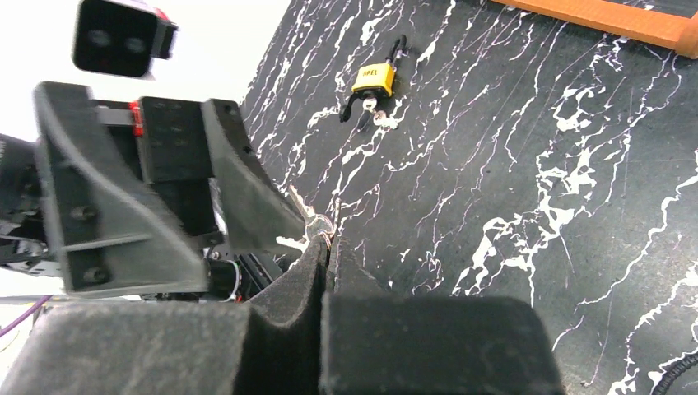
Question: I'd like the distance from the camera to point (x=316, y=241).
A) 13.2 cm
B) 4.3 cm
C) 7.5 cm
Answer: A

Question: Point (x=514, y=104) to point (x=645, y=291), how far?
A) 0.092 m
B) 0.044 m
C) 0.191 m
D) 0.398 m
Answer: C

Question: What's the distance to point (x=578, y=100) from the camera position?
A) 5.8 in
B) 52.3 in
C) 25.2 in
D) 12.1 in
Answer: D

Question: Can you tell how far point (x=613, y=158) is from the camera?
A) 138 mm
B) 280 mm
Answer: B

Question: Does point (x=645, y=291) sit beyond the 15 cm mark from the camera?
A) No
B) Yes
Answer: B

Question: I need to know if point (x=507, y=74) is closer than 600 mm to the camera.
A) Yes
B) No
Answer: A

